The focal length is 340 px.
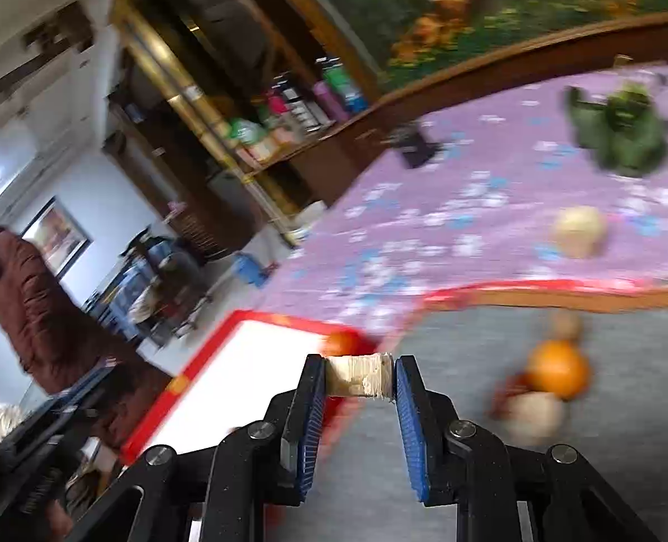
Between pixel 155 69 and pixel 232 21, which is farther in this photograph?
pixel 232 21

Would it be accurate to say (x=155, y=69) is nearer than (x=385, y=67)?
No

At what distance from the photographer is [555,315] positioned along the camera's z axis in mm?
184

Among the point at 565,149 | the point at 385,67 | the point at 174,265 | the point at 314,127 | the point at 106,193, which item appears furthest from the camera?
the point at 106,193

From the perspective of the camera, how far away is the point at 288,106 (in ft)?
6.04

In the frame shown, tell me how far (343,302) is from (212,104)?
2.14 metres

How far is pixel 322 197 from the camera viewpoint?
1.95m

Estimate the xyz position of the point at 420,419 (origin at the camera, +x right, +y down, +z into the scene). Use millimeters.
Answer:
(22, 39, 82)

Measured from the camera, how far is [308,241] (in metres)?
0.55

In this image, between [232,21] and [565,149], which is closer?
[565,149]

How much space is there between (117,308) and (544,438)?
395.3 centimetres

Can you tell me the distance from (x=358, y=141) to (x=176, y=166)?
2940 millimetres

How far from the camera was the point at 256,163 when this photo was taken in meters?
2.11

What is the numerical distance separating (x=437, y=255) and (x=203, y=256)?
15.221ft

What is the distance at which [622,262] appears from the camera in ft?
0.58

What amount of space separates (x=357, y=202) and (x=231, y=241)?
3.73m

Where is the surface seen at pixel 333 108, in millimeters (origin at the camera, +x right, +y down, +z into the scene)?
(-12, -777, 1506)

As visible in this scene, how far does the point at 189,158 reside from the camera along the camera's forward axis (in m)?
3.72

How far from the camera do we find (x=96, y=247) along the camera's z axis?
4.17 m

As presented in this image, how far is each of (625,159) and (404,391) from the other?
0.31 meters

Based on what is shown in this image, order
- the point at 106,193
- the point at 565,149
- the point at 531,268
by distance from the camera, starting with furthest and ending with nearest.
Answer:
1. the point at 106,193
2. the point at 565,149
3. the point at 531,268

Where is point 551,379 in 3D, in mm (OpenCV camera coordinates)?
(108, 54, 139)

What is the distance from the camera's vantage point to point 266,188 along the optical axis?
7.575 ft
